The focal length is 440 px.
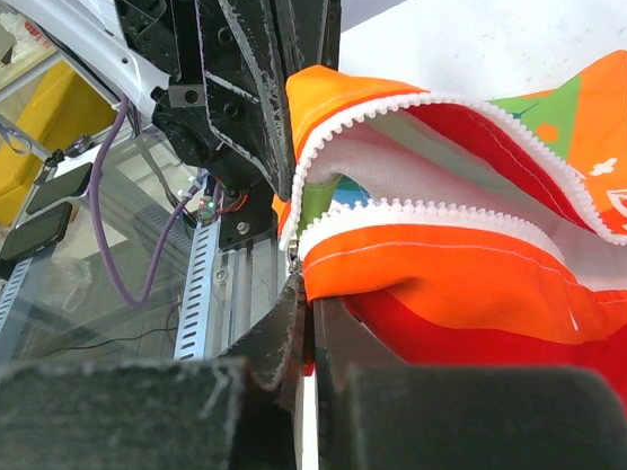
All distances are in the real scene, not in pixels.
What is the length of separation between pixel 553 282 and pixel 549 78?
12.84 inches

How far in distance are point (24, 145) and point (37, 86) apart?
939 mm

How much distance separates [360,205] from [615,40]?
0.405m

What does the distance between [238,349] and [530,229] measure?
111 mm

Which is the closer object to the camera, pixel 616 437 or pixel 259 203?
pixel 616 437

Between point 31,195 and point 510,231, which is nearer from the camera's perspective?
point 510,231

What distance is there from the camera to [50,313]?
2.103ft

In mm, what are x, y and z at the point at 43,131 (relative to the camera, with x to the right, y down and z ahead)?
(-1518, -583, 2449)

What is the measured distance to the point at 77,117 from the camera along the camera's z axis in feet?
8.710

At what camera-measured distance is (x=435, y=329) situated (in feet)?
0.442

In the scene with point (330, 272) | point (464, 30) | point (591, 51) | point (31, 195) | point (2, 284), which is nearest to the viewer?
point (330, 272)

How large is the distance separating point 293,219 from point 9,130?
254.6 centimetres

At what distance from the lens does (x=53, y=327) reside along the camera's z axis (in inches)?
24.83

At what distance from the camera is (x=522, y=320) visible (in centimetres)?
14.3

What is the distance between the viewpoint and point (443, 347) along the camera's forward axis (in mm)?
135

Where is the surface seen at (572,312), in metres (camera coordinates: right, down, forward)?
(0.096, 0.029, 0.161)

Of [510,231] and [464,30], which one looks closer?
[510,231]

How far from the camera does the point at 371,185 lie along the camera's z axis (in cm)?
13.4

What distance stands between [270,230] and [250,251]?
0.103ft

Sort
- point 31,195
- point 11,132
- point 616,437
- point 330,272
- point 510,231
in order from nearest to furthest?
point 616,437, point 330,272, point 510,231, point 31,195, point 11,132

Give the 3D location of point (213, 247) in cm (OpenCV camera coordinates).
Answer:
(-11.2, 1.4, 49.3)

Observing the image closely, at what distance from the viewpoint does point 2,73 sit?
200.4cm

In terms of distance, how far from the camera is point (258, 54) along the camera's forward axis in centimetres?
14.7
